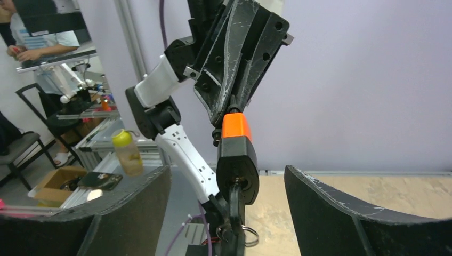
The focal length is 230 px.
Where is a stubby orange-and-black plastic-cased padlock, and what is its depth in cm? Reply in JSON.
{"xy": [237, 160], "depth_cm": 12.0}
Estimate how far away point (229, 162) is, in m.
0.121
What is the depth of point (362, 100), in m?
0.692
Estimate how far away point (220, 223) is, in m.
0.535
